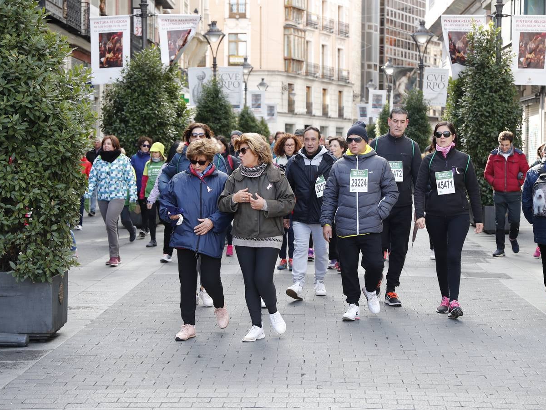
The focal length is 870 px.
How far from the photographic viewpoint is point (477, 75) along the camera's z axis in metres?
18.7

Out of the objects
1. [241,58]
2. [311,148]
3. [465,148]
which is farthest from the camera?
[241,58]

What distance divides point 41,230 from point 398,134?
12.9ft

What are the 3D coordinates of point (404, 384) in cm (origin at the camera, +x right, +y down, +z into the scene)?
(89, 121, 588)

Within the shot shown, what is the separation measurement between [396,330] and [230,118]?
28.0m

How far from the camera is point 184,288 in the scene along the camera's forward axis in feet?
24.4

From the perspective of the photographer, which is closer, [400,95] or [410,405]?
[410,405]

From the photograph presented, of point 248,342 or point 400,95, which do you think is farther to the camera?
point 400,95

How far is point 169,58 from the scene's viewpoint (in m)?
20.5

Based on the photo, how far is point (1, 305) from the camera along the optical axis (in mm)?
7194

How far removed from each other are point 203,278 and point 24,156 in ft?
5.91

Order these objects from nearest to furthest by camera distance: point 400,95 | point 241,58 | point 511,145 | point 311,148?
point 311,148 < point 511,145 < point 400,95 < point 241,58

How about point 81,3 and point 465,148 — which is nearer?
point 465,148

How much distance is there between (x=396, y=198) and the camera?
794 cm

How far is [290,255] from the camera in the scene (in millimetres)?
12039

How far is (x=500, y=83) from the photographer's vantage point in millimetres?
18542

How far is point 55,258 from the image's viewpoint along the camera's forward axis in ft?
23.8

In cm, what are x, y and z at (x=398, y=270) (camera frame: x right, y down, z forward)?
(131, 68, 907)

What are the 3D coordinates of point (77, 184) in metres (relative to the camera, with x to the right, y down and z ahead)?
(-1.70, -0.18, 7.55)

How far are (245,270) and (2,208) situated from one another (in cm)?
207

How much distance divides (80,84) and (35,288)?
1802 millimetres

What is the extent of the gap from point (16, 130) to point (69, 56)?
3.33 feet

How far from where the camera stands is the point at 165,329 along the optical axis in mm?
7806
